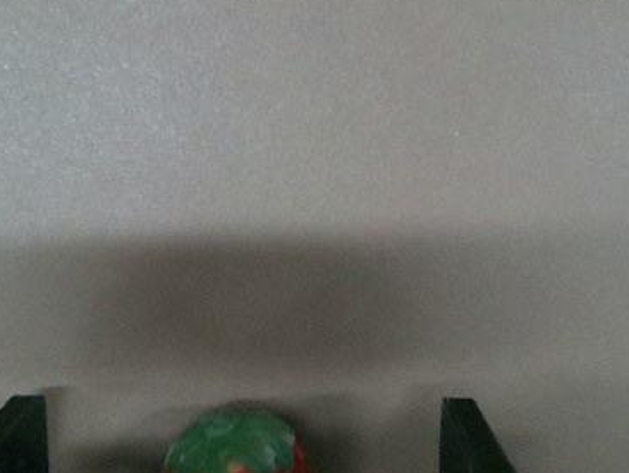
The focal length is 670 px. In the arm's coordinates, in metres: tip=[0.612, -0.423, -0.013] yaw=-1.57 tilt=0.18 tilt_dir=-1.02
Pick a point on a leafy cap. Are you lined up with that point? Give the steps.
Leafy cap: at (231, 444)
Spot straight below the gripper: (245, 412)
Error right in the picture ≈ -0.005 m
Error up in the picture ≈ 0.002 m
Picture right, in the arm's axes = (cos(yaw), sin(yaw)) = (cos(-1.57), sin(-1.57)) = (0.001, -1.000)
Picture up, in the arm's axes = (-sin(yaw), cos(yaw)) = (1.000, 0.001)
Move = error right × picture right + error up × picture up = -0.005 × (0.001, -1.000) + 0.002 × (1.000, 0.001) = (0.002, 0.005) m
New position = tip + move = (0.612, -0.423) + (0.002, 0.005) = (0.614, -0.418) m
Length of the move = √(0.002² + 0.005²) = 0.005 m
Lined up (within 0.02 m)? 0.005 < 0.02, so yes
